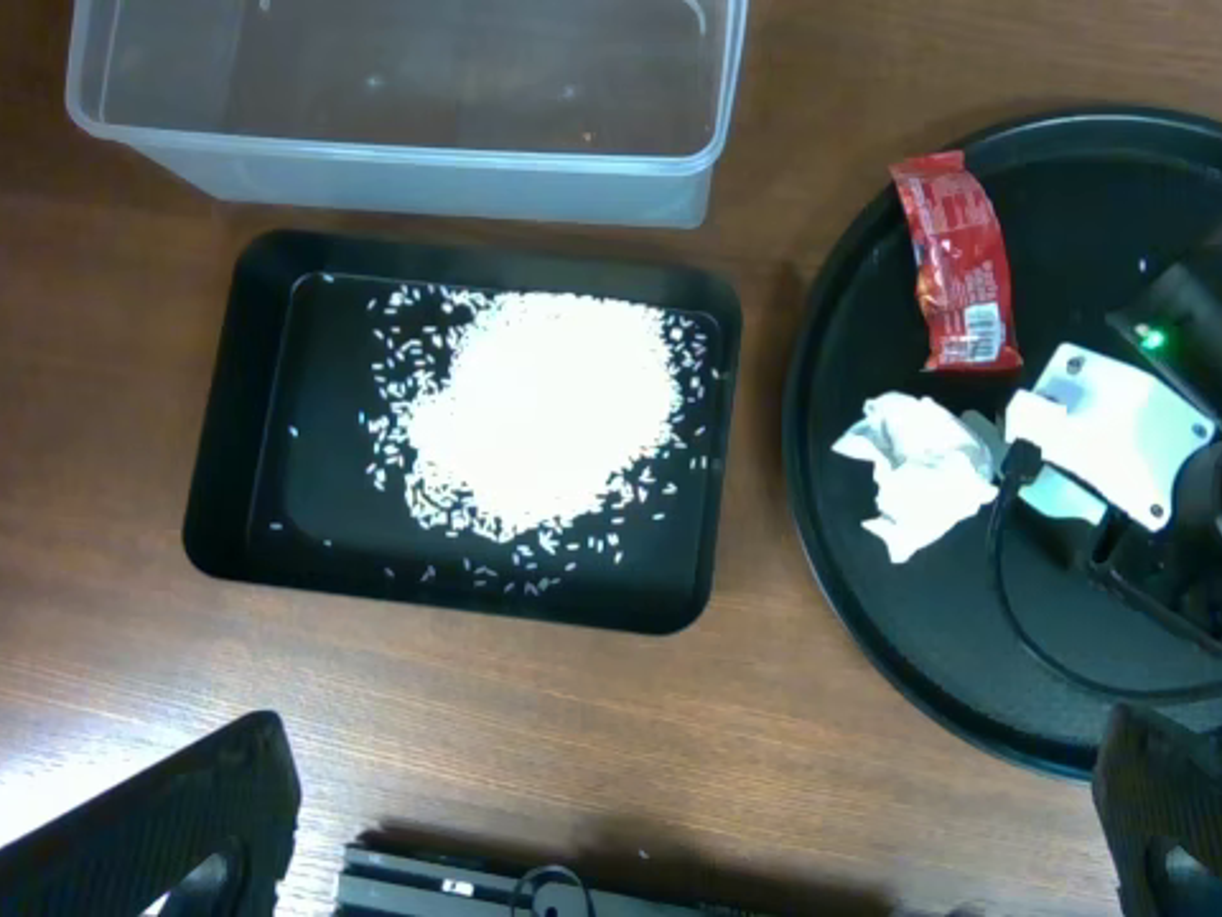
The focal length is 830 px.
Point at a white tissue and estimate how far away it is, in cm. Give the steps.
Pixel: (935, 462)
Endpoints: (868, 401), (952, 526)
Apparent size = √((952 - 868)² + (526 - 401)²) = 151 px
Real size ≈ 7.8 cm
Distance = focal length × real size / apparent size = 830 × 7.8 / 151 = 42.9 cm
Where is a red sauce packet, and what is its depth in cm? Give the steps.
Pixel: (963, 289)
Endpoints: (938, 154), (977, 369)
Apparent size = √((977 - 938)² + (369 - 154)²) = 219 px
Real size ≈ 11.9 cm
Distance = focal length × real size / apparent size = 830 × 11.9 / 219 = 45.1 cm
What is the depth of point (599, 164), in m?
0.377
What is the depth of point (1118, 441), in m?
0.331
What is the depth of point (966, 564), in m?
0.440
